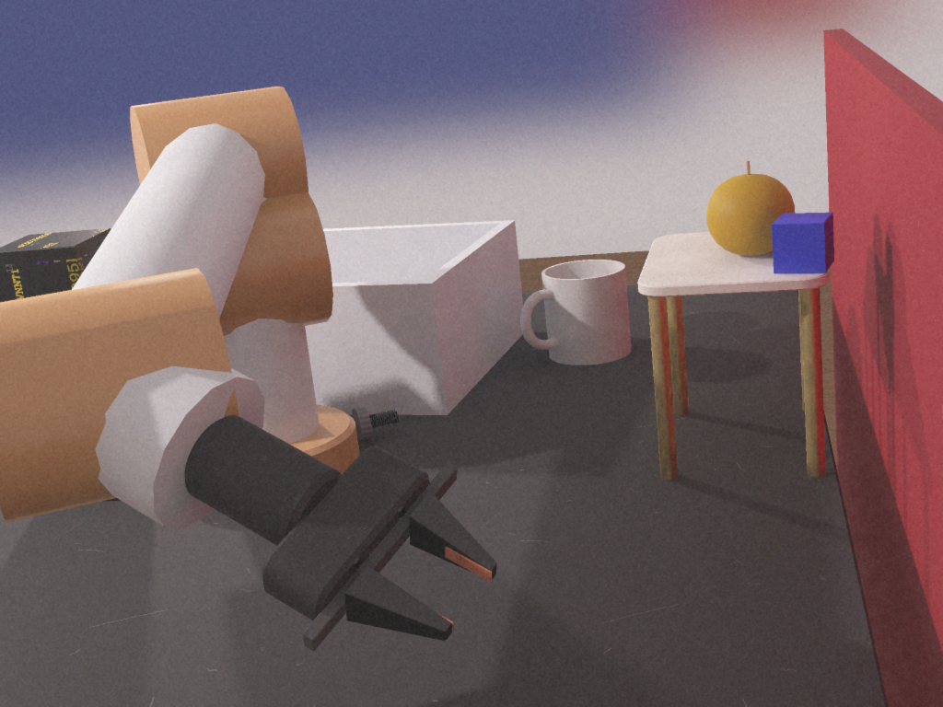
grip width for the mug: 0.10 meters.
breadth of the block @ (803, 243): 0.04 meters.
